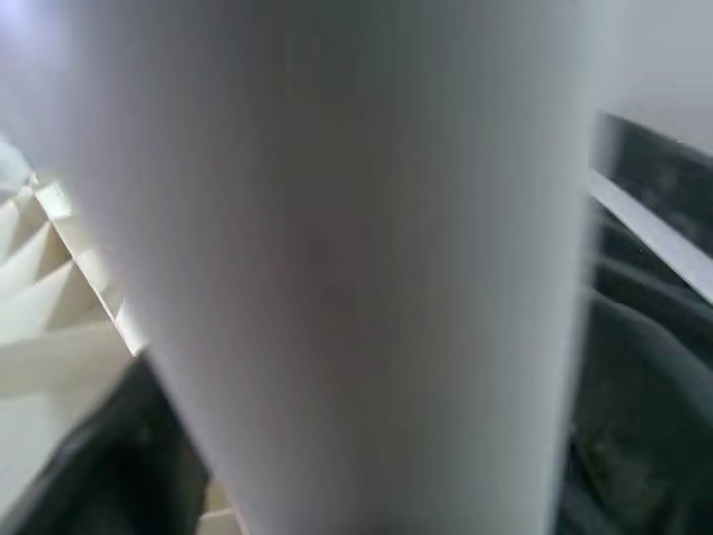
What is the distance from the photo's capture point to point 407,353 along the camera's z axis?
0.169ft

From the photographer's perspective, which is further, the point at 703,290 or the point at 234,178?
the point at 703,290

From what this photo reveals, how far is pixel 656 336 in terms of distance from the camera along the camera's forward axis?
6.5 cm

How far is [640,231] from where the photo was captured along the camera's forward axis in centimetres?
27.2

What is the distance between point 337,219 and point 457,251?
0.013 meters

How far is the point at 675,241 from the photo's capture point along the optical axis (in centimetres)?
25.8

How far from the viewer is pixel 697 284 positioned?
225mm

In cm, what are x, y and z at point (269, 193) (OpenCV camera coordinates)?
(-0.8, -0.6, 4.6)

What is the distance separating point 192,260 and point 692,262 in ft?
0.906

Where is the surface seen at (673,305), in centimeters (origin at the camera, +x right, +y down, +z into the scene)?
(15.8, 2.4, 21.9)

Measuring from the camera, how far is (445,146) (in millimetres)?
44

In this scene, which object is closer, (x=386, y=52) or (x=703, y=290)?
(x=386, y=52)

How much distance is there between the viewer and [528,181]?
4.8 centimetres

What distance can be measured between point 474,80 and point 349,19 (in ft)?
0.042

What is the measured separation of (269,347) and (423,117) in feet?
0.103

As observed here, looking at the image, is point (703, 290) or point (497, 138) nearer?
point (497, 138)

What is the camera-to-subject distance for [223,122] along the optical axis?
0.142 ft

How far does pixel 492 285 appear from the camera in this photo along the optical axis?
0.050 meters

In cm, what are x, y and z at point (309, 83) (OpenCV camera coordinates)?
(-0.4, -1.6, 4.2)
